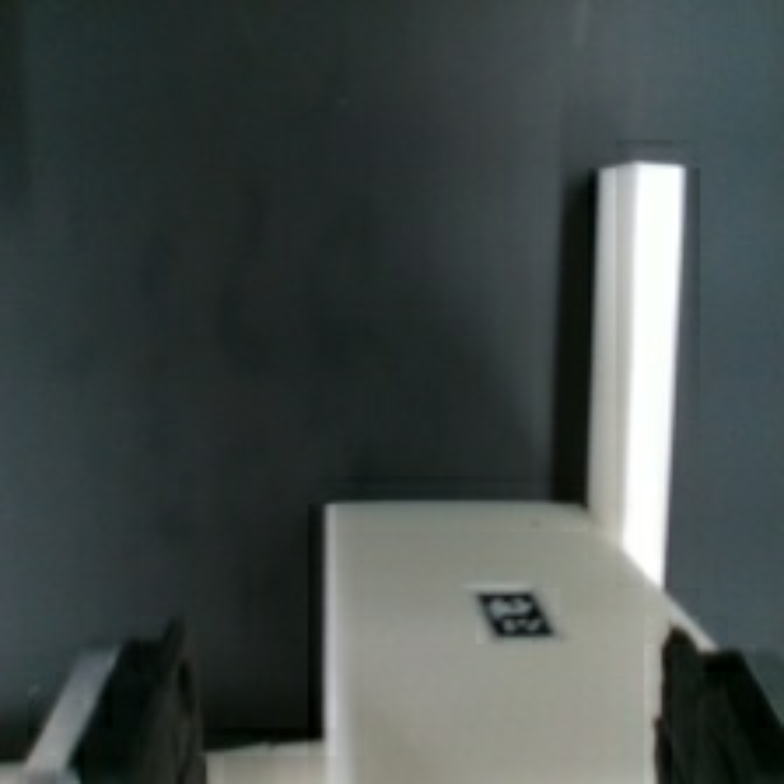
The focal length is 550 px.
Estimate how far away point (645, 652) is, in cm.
17.8
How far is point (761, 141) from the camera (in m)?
0.26
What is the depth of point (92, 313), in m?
0.23
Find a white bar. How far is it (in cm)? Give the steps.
Location: (642, 204)
Edge pixels: (592, 371), (673, 374)
Size in pixels = sqrt((673 - 592)^2 + (374 - 371)^2) = 81 px
Physical size ≈ 3.4 cm
Depth = focal length * physical size / size in pixels = 550 * 3.4 / 81 = 23.1 cm
